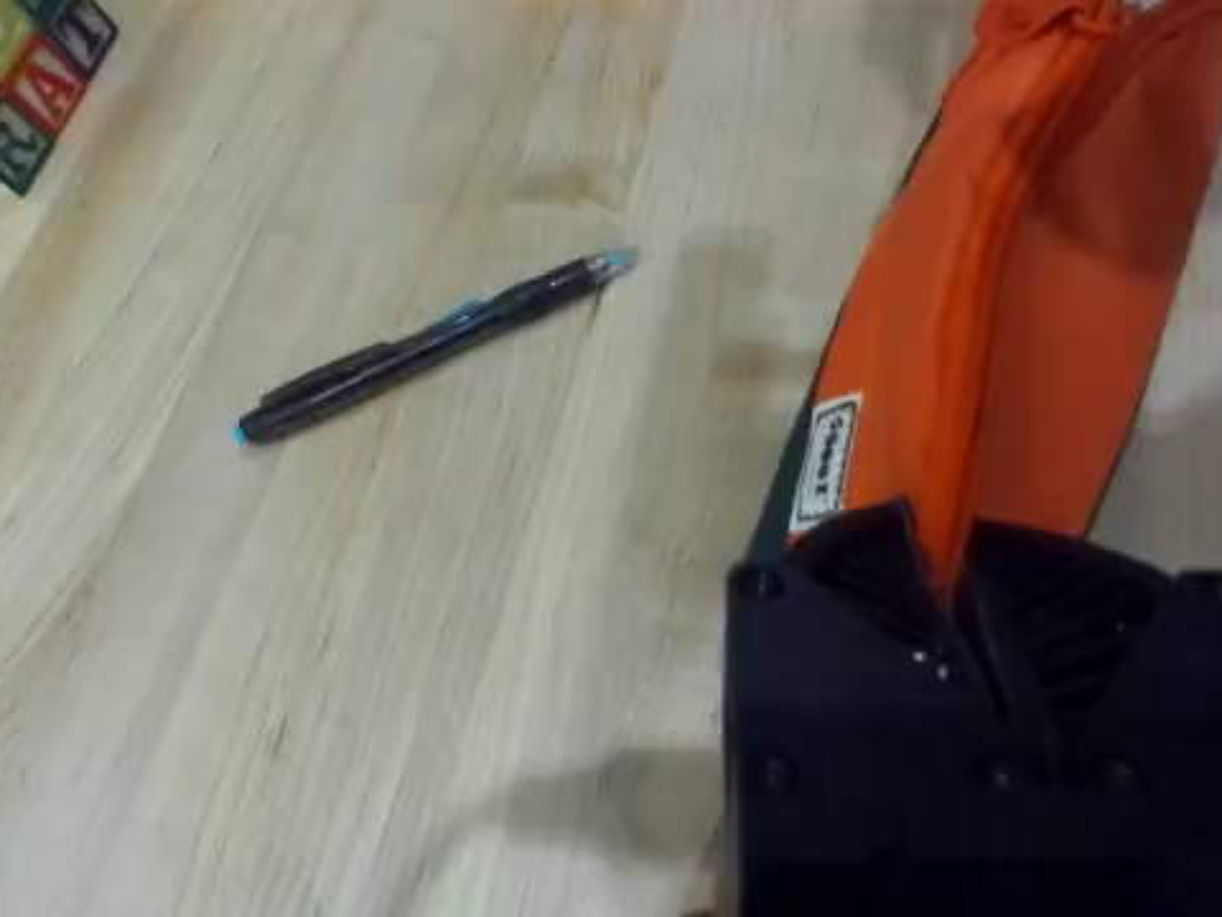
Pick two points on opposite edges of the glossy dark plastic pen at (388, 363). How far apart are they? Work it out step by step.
True size ≈ 14.6 cm
Edges: (235, 433), (633, 252)
Size in pixels = √((633 − 235)² + (433 − 252)²) = 437 px
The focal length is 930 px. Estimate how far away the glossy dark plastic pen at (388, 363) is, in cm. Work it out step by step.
Depth = focal length × true size / size in pixels = 930 × 14.6 / 437 = 31.1 cm
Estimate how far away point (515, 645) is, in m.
0.276
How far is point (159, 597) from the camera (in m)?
0.293
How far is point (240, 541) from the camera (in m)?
0.298
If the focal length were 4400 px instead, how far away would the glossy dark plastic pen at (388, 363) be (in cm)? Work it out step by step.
Depth = focal length × true size / size in pixels = 4400 × 14.6 / 437 = 147.0 cm
